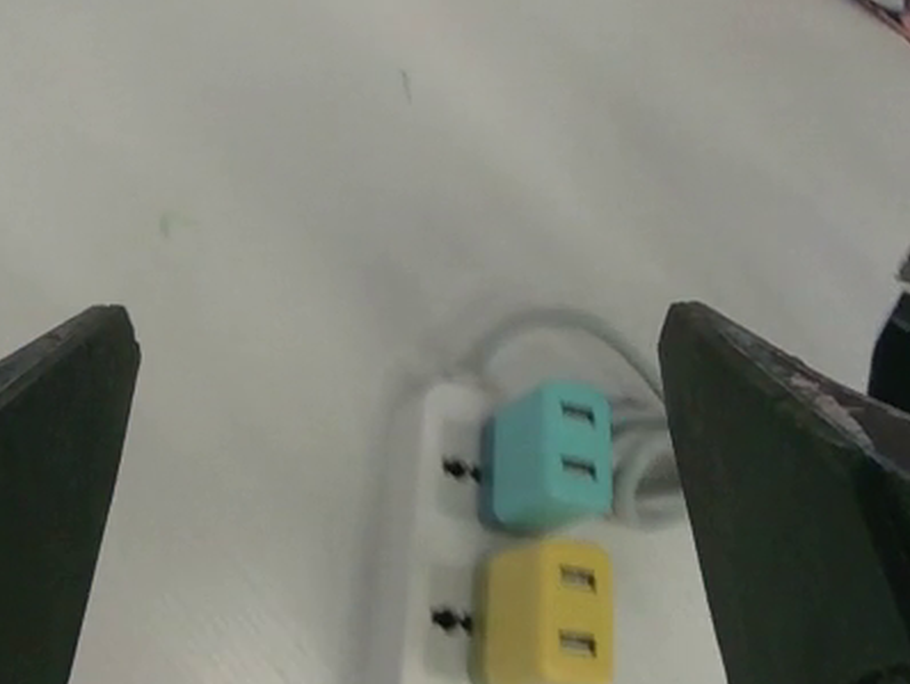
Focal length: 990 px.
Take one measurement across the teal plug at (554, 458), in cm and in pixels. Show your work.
Actual size ≈ 4.4 cm
Edge pixels: (483, 458), (611, 458)
Size in the image = 611 - 483 = 128 px
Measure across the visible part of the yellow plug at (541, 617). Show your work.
Actual size ≈ 4.3 cm
Edge pixels: (476, 617), (611, 617)
Size in the image = 611 - 476 = 135 px
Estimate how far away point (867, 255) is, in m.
0.534
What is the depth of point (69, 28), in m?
0.395
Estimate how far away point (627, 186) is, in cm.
48.2
